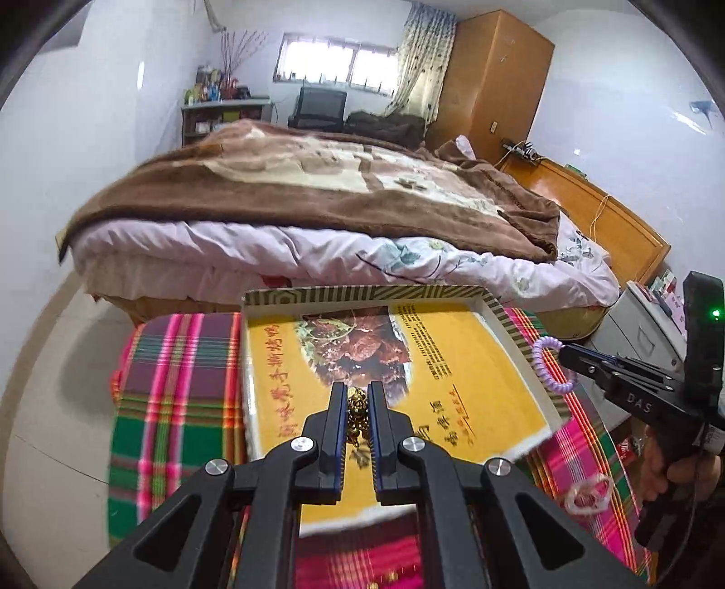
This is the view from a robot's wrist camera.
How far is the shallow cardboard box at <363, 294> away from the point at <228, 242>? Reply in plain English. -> My estimate is 0.325 meters.
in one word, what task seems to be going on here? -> tidying
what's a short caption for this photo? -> two grippers working in a bedroom
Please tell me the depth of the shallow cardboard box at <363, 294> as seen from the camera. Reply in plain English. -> Its depth is about 0.324 meters.
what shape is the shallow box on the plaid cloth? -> it's rectangular with low sides.
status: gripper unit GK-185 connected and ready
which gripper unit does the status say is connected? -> the connected gripper unit is GK-185.
